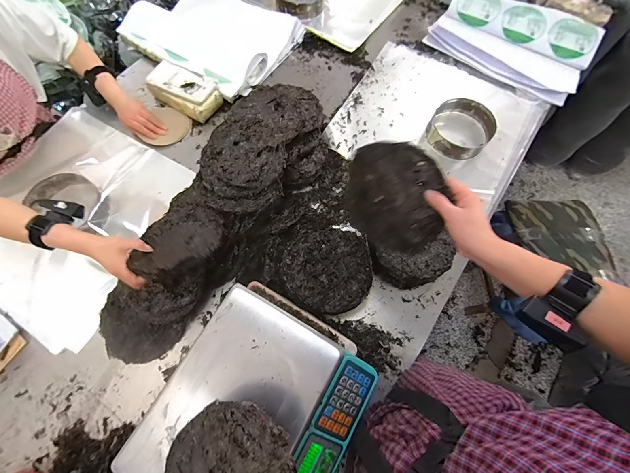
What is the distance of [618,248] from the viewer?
156.4 centimetres

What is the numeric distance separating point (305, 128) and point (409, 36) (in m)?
0.613

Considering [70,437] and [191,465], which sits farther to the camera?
[70,437]

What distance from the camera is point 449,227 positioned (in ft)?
1.362

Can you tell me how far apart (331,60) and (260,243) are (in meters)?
0.688

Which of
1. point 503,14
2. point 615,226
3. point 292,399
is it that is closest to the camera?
point 292,399

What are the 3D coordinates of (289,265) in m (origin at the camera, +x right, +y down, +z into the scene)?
(-0.058, 0.066, 0.642)

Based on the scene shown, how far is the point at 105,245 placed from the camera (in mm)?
548

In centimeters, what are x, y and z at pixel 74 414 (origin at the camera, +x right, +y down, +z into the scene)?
(-50.4, 37.4, 59.8)

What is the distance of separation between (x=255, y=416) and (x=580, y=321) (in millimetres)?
408

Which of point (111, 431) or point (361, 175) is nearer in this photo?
point (361, 175)

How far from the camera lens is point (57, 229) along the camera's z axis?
0.545m

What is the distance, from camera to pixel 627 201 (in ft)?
5.428

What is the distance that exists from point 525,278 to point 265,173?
1.673ft

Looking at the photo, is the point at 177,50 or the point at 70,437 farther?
the point at 177,50

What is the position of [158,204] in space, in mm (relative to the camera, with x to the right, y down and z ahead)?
(-420, -85, 769)

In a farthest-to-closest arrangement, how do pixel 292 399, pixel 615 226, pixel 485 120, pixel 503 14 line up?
pixel 615 226
pixel 503 14
pixel 485 120
pixel 292 399

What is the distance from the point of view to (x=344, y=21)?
1.081m

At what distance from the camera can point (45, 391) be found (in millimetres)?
614

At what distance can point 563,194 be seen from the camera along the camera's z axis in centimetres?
167.6

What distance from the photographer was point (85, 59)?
80.3cm

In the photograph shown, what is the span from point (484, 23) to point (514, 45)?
132mm

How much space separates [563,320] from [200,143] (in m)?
0.882
